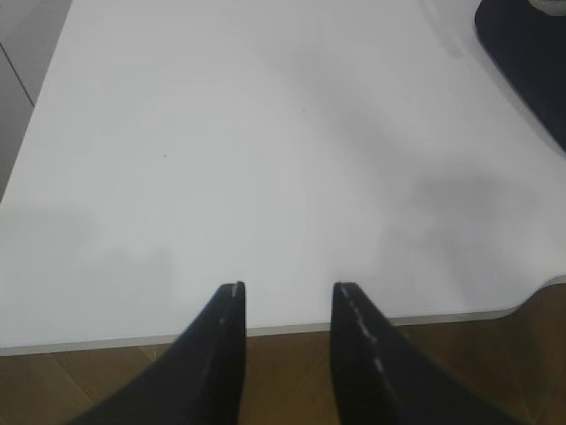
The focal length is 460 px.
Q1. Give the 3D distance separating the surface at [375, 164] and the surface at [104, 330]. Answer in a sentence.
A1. The distance is about 27.8 cm.

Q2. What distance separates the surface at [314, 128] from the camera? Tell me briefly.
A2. 47.4 cm or so.

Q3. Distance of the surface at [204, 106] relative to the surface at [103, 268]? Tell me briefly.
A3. Around 20.4 cm, point to point.

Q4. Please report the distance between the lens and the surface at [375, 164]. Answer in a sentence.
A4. That's 44.6 cm.

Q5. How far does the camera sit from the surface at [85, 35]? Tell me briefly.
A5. Roughly 55.9 cm from the viewpoint.

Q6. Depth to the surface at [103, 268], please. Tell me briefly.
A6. Depth: 37.7 cm.

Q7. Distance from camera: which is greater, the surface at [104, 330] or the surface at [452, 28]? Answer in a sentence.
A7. The farther one is the surface at [452, 28].

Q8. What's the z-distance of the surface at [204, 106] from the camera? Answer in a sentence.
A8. I'd say 48.9 cm.

